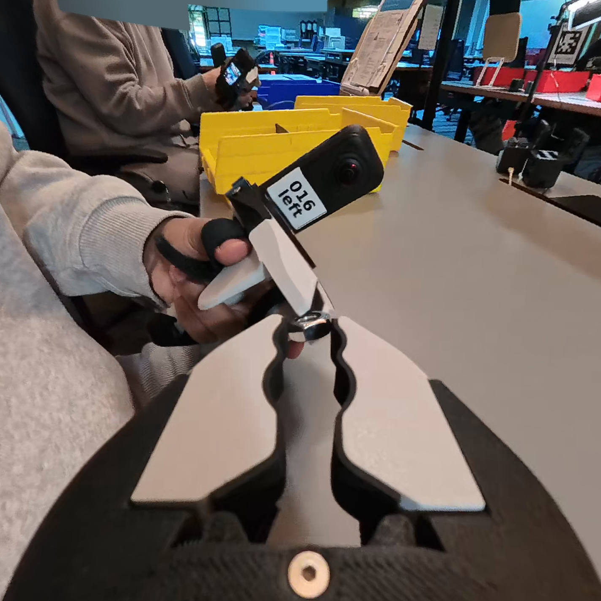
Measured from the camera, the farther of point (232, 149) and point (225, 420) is point (232, 149).
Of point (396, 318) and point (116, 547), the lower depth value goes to point (116, 547).
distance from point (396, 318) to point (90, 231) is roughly 28 centimetres
